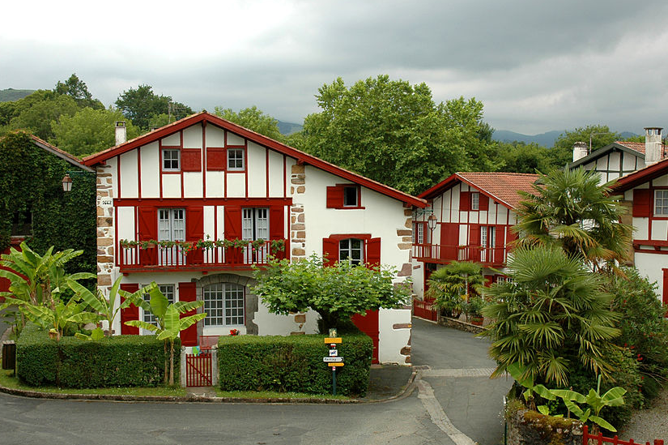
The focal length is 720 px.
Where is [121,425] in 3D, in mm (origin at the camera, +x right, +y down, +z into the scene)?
(-5004, 4779, 17072)

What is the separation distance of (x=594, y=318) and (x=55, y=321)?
49.0 feet

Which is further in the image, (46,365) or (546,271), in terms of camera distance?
(46,365)

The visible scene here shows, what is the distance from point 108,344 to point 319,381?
241 inches

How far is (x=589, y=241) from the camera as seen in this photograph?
56.0ft

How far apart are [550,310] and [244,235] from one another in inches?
505

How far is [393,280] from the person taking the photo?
1012 inches

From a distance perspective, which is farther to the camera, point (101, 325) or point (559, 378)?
point (101, 325)

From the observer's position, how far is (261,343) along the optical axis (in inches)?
813

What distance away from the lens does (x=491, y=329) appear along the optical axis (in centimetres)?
1597

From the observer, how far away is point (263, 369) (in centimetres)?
2056

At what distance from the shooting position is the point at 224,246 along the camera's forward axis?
972 inches

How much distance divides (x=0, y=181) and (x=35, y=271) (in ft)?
46.5

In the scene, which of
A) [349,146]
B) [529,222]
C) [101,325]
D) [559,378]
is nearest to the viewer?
[559,378]

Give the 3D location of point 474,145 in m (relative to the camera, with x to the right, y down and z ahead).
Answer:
(10.64, -5.84, 54.57)

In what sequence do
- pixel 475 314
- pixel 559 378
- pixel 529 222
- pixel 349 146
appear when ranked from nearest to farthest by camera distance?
1. pixel 559 378
2. pixel 529 222
3. pixel 475 314
4. pixel 349 146

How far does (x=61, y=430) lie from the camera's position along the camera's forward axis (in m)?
16.6

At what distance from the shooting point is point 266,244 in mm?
25108

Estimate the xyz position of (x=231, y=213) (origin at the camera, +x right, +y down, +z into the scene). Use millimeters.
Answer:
(-3546, -307, 25236)

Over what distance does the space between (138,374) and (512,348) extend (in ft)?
36.0

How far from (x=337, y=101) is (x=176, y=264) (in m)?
28.8

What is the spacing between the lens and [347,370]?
20804mm

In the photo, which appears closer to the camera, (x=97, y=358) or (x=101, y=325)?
(x=97, y=358)
